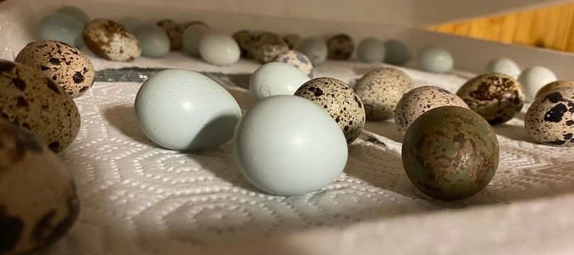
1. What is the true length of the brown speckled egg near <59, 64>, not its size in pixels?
Approximately 3 centimeters.
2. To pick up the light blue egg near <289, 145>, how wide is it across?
Something like 3 centimeters.
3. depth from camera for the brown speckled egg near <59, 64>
30 centimeters or so.
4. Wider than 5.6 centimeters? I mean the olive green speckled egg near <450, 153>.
Nope
